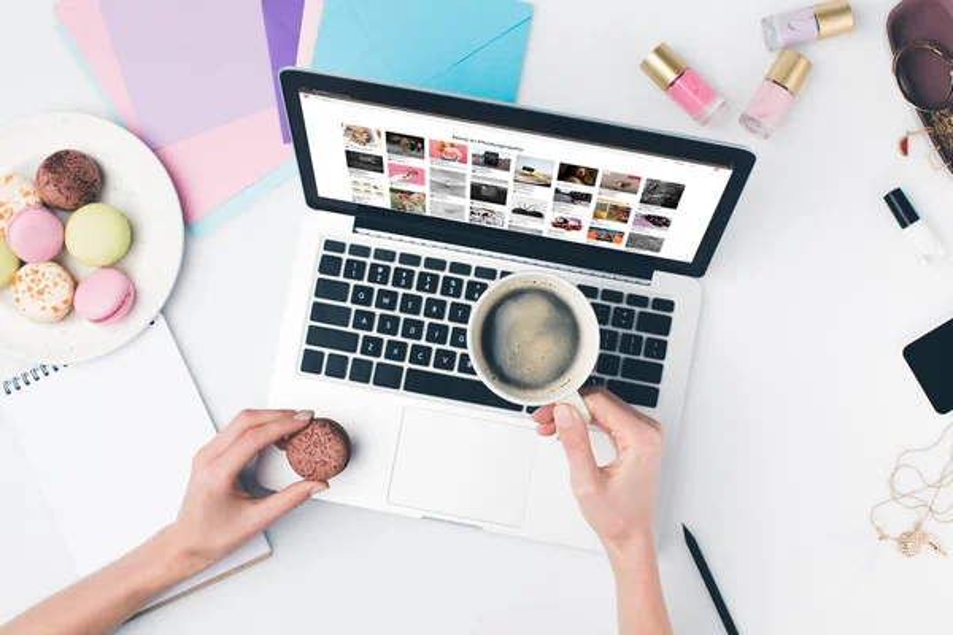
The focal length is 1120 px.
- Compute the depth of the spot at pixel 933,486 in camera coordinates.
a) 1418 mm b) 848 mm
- b)
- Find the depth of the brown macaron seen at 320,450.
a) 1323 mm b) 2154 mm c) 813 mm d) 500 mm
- c)
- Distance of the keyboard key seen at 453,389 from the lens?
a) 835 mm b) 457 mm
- a)
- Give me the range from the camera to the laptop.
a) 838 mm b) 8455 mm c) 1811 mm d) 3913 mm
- a)
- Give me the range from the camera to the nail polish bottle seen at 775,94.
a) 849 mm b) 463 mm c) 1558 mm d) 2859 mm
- a)
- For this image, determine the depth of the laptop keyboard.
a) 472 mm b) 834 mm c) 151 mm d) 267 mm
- b)
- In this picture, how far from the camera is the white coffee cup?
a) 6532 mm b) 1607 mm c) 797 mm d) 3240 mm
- c)
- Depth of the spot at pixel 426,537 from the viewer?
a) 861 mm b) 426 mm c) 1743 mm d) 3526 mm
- a)
